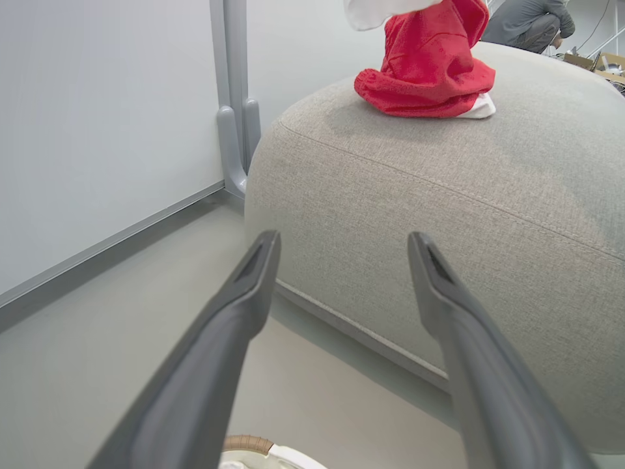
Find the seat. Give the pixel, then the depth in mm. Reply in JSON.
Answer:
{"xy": [504, 227], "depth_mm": 273}

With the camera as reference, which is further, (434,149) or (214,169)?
(214,169)

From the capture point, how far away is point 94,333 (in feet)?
1.647

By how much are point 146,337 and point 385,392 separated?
37.2 centimetres

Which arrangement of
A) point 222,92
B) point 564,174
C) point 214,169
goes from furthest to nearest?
1. point 214,169
2. point 222,92
3. point 564,174

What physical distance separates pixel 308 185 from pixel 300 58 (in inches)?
20.91

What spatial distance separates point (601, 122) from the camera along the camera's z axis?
0.389m

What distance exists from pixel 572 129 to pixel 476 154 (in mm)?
164

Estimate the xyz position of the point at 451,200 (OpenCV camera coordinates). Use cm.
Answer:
(13.2, -3.3, 29.0)

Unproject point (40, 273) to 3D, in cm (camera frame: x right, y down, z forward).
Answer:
(-40.2, 5.7, 48.5)

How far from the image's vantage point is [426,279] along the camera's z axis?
3.42 inches

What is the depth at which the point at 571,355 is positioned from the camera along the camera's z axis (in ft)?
0.893

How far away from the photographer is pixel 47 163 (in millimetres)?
426

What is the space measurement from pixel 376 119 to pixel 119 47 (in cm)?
36.7

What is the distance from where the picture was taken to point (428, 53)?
305 mm

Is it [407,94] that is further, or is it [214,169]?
[214,169]

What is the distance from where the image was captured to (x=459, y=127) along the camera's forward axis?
33.7cm

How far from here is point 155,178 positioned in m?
0.574
